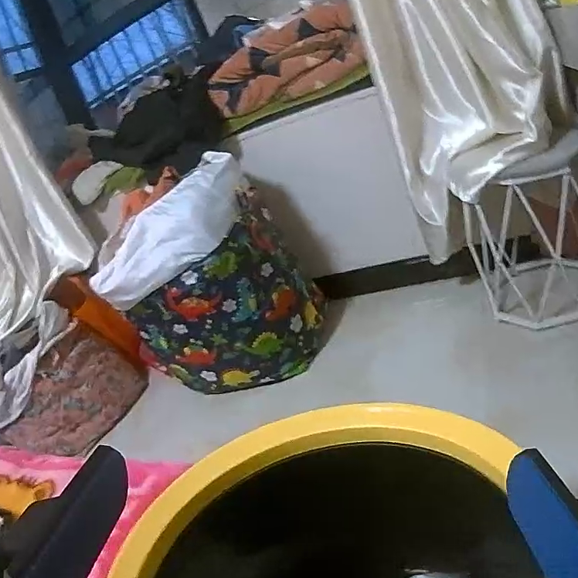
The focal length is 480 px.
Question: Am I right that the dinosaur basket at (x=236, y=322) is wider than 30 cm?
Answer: Yes.

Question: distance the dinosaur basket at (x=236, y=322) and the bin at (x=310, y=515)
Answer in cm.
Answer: Best guess: 91.8 cm.

